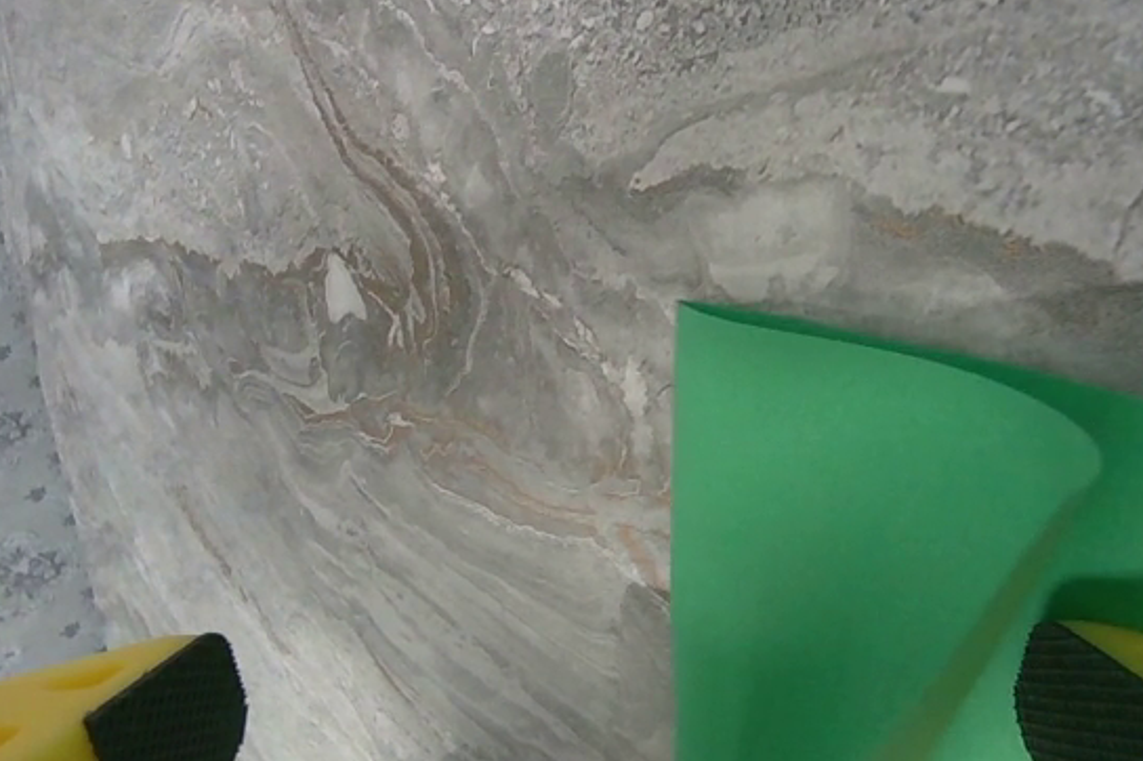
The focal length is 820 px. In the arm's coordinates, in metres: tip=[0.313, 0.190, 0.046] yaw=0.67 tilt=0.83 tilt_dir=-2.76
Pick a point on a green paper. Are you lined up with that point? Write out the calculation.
Green paper: pixel (887, 505)
Where the gripper would land if lowered vertically: (804, 568)
Offset right in the picture ≈ 0.013 m
Offset up in the picture ≈ 0.013 m
Picture right, in the arm's axes = (cos(yaw), sin(yaw)) = (cos(0.67), sin(0.67)) = (0.784, 0.621)
Picture up, in the arm's axes = (-sin(yaw), cos(yaw)) = (-0.621, 0.784)
Move = offset right × picture right + offset up × picture up = 0.013 × (0.784, 0.621) + 0.013 × (-0.621, 0.784) = (0.002, 0.018) m
New position = tip + move = (0.313, 0.190) + (0.002, 0.018) = (0.315, 0.208) m
Length of the move = √(0.002² + 0.018²) = 0.018 m
Lined up (within 0.02 m)? 0.018 < 0.02, so yes
